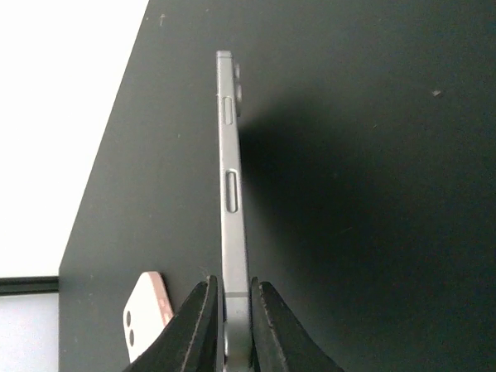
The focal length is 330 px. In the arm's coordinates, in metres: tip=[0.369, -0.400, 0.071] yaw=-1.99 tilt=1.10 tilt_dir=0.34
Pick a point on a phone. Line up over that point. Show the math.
Phone: pixel (146, 315)
Where the gripper would land: (349, 292)
Error right in the picture ≈ -0.189 m
Error up in the picture ≈ -0.027 m
Picture right, in the arm's axes = (cos(yaw), sin(yaw)) = (cos(-1.99), sin(-1.99)) = (-0.407, -0.913)
Picture up, in the arm's axes = (-sin(yaw), cos(yaw)) = (0.913, -0.407)
Move = error right × picture right + error up × picture up = -0.189 × (-0.407, -0.913) + (-0.027) × (0.913, -0.407) = (0.052, 0.184) m
New position = tip + move = (0.369, -0.400) + (0.052, 0.184) = (0.421, -0.216) m
Length of the move = √(0.052² + 0.184²) = 0.191 m
Lined up already (within 0.02 m)? 0.191 ≥ 0.02, so no
